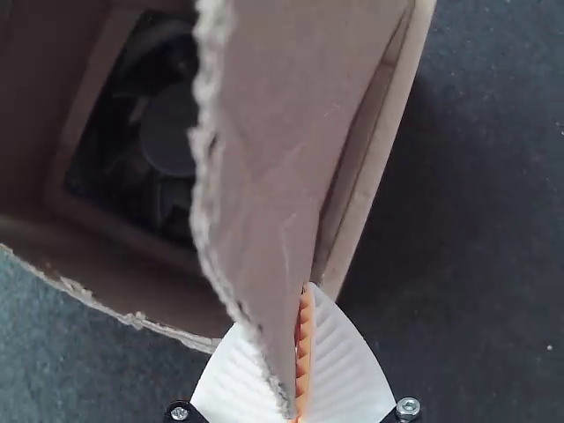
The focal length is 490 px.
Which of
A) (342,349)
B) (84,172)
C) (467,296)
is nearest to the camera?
(342,349)

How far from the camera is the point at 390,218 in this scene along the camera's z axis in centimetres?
20.8

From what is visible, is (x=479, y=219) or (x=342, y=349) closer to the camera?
(x=342, y=349)

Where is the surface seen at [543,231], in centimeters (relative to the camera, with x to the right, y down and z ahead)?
(11.8, 0.4, 19.6)

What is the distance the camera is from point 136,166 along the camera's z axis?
0.217 meters

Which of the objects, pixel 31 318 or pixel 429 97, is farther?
pixel 31 318

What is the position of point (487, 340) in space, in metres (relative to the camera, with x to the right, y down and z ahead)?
(0.090, 0.054, 0.197)

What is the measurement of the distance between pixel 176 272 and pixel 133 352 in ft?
0.168

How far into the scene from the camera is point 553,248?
19.4 cm

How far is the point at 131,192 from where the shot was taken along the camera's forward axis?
0.219 meters

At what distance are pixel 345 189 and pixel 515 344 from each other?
0.132 metres

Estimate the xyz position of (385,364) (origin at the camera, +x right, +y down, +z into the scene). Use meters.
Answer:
(0.043, 0.063, 0.204)

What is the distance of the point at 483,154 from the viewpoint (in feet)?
0.664

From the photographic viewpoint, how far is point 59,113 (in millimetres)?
227

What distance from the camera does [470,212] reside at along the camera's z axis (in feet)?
0.663

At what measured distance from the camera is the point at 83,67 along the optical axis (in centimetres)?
23.1

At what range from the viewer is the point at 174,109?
7.82 inches

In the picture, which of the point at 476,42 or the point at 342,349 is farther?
the point at 476,42

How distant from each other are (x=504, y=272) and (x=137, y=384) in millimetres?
184

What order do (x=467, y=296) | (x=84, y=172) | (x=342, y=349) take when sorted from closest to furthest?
(x=342, y=349)
(x=467, y=296)
(x=84, y=172)

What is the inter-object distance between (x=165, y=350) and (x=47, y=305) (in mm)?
76

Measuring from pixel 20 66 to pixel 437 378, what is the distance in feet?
0.796

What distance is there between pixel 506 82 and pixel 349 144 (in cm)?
12.7
